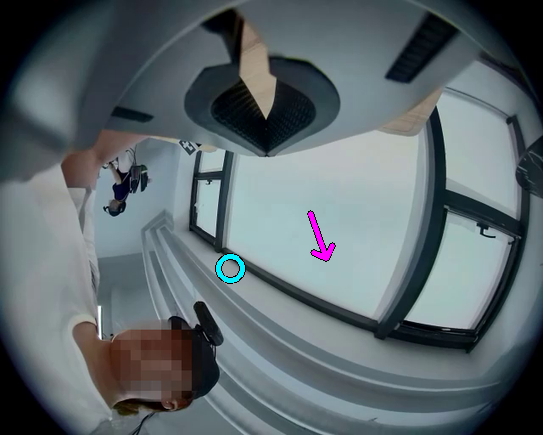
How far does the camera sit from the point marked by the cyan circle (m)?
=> 1.173 metres
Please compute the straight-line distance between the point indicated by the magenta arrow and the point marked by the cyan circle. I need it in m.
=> 0.876 metres
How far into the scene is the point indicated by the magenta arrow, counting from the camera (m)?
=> 0.843 metres
